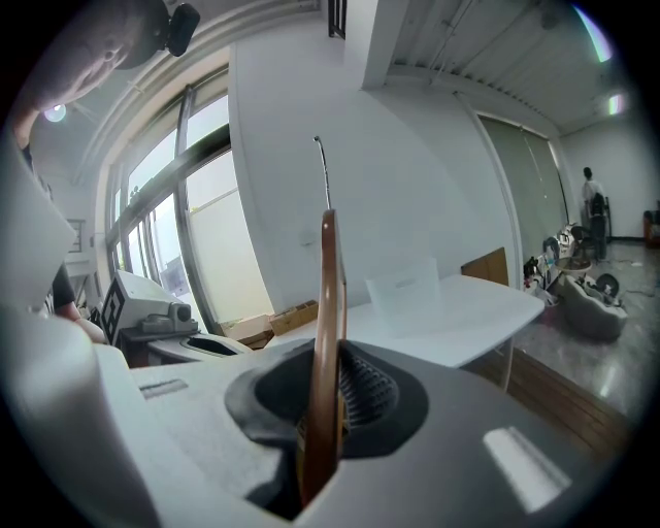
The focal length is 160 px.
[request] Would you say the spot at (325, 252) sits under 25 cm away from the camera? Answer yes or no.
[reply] Yes
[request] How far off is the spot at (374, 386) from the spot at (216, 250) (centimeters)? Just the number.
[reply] 181.8
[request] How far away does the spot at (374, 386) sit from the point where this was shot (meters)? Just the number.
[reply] 0.067
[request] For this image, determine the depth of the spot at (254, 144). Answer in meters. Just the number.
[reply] 0.967
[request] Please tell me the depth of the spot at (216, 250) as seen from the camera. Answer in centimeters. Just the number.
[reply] 140.7
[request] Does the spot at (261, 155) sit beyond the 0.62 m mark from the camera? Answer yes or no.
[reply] Yes
